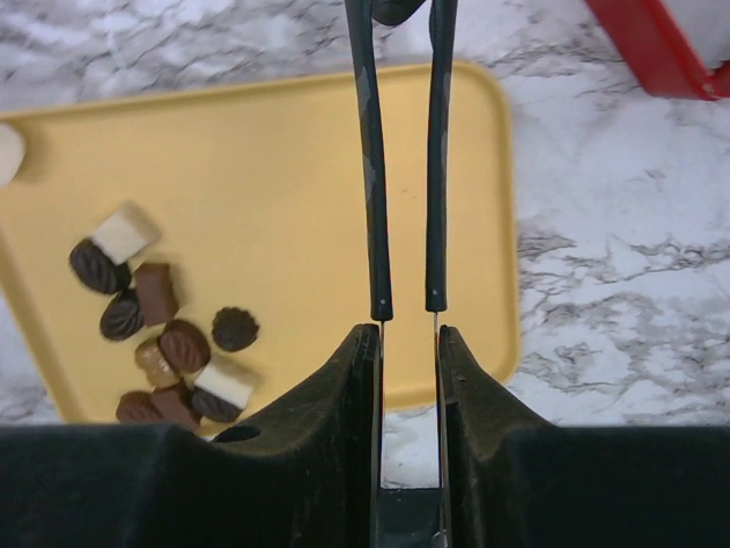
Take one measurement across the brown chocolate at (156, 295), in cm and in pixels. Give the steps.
Actual span ≈ 3.6 cm
Opposite edges: (149, 263), (162, 322)
Apparent span = √((162 - 149)² + (322 - 263)²) = 60 px
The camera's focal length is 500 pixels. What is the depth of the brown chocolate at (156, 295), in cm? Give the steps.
Distance = focal length × actual span / apparent span = 500 × 3.6 / 60 = 30.0 cm
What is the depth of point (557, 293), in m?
0.347
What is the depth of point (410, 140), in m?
0.295
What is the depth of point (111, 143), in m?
0.277
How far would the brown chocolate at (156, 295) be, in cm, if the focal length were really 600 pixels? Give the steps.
Distance = focal length × actual span / apparent span = 600 × 3.6 / 60 = 36.0 cm
